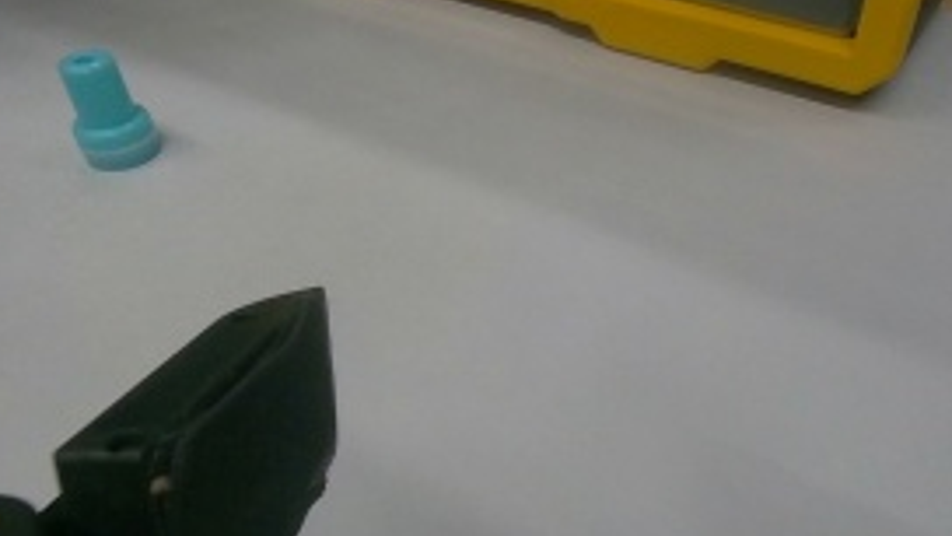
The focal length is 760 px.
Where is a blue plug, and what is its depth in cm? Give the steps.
Position in the image: (117, 138)
Opposite edges: (74, 125), (127, 98)
Span in pixels = sqrt((127 - 74)**2 + (125 - 98)**2) = 59 px
Real span ~ 2.0 cm
Depth = focal length * real span / span in pixels = 760 * 2.0 / 59 = 25.8 cm
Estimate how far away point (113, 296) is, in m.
0.23
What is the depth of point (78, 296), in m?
0.23
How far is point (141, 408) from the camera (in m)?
0.07
